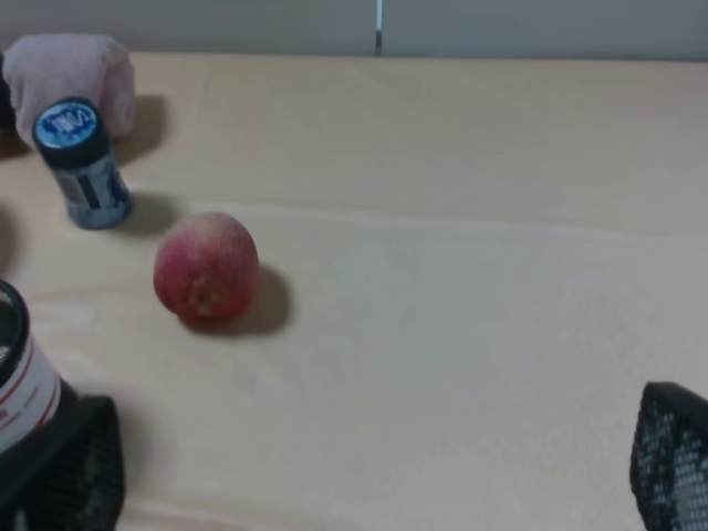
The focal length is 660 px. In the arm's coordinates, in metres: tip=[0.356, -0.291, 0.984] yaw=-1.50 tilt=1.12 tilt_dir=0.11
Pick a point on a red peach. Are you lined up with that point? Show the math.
Red peach: pixel (207, 267)
Spot straight below the gripper: below the picture
Offset right in the picture ≈ -0.109 m
Offset up in the picture ≈ 0.220 m
Picture right, in the arm's axes = (cos(yaw), sin(yaw)) = (cos(-1.50), sin(-1.50)) = (0.071, -0.997)
Picture up, in the arm's axes = (-sin(yaw), cos(yaw)) = (0.997, 0.071)
Move = offset right × picture right + offset up × picture up = -0.109 × (0.071, -0.997) + 0.220 × (0.997, 0.071) = (0.212, 0.124) m
New position = tip + move = (0.356, -0.291) + (0.212, 0.124) = (0.568, -0.167) m
Distance to move = √(0.212² + 0.124²) = 0.246 m
Lined up (within 0.02 m)? 0.246 ≥ 0.02, so no
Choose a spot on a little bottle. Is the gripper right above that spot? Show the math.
Little bottle: pixel (81, 165)
Spot straight below the gripper: below the picture
Offset right in the picture ≈ -0.205 m
Offset up in the picture ≈ 0.307 m
Picture right, in the arm's axes = (cos(yaw), sin(yaw)) = (cos(-1.50), sin(-1.50)) = (0.071, -0.997)
Picture up, in the arm's axes = (-sin(yaw), cos(yaw)) = (0.997, 0.071)
Move = offset right × picture right + offset up × picture up = -0.205 × (0.071, -0.997) + 0.307 × (0.997, 0.071) = (0.292, 0.226) m
New position = tip + move = (0.356, -0.291) + (0.292, 0.226) = (0.648, -0.065) m
Distance to move = √(0.292² + 0.226²) = 0.369 m
Lined up (within 0.02 m)? 0.369 ≥ 0.02, so no
